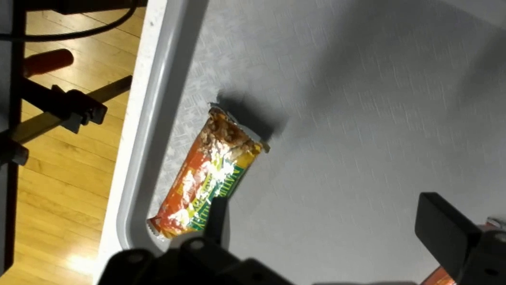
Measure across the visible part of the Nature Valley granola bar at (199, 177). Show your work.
Real size: about 4.0 cm
Edges: (181, 167), (230, 194)
Apparent size = sqrt((230 - 181)^2 + (194 - 167)^2) = 56 px
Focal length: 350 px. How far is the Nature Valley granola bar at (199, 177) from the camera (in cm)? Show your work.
Depth = focal length * real size / apparent size = 350 * 4.0 / 56 = 25.0 cm
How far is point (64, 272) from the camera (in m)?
1.629
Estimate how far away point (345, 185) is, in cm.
26.5
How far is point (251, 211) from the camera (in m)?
0.286
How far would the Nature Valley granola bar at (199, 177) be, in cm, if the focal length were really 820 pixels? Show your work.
Depth = focal length * real size / apparent size = 820 * 4.0 / 56 = 58.6 cm
